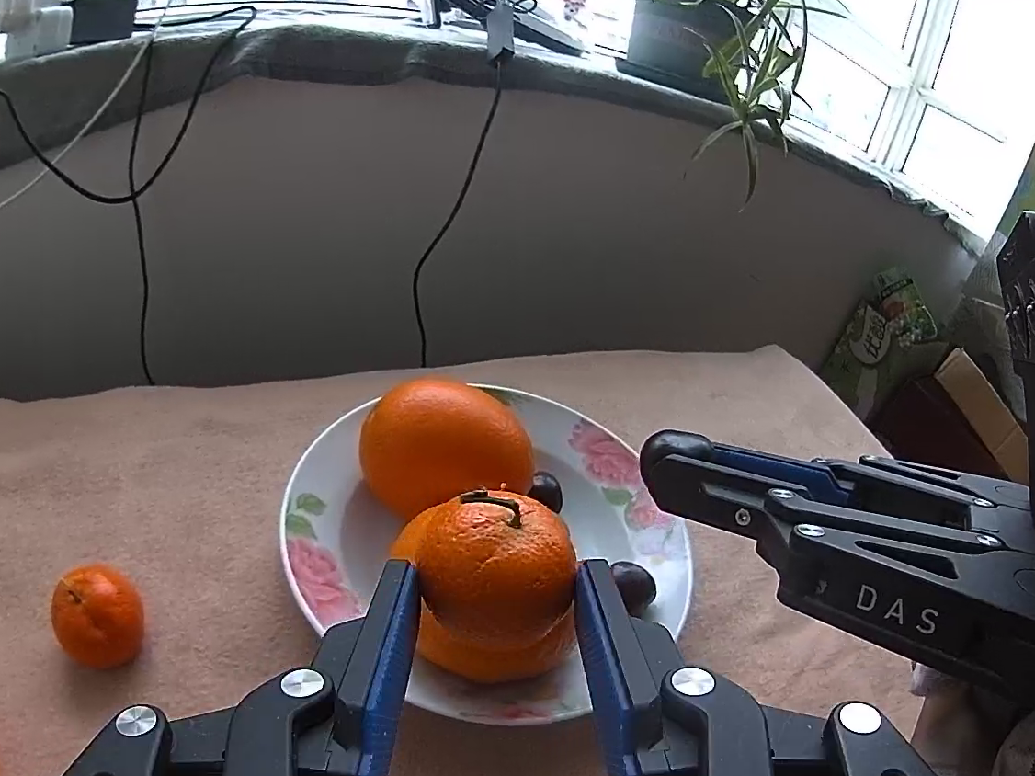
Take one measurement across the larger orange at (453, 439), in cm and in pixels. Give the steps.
Real size ≈ 6.9 cm
Edges: (360, 465), (519, 421)
Size in the image = sqrt((519 - 360)^2 + (465 - 421)^2) = 165 px
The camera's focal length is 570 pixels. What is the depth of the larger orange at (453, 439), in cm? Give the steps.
Distance from the camera = focal length * real size / size in the image = 570 * 6.9 / 165 = 23.8 cm
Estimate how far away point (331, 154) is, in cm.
36.3
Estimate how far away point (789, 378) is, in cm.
45.4
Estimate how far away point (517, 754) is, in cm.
18.9
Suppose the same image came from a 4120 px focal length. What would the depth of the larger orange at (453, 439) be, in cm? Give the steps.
Distance from the camera = focal length * real size / size in the image = 4120 * 6.9 / 165 = 172.3 cm
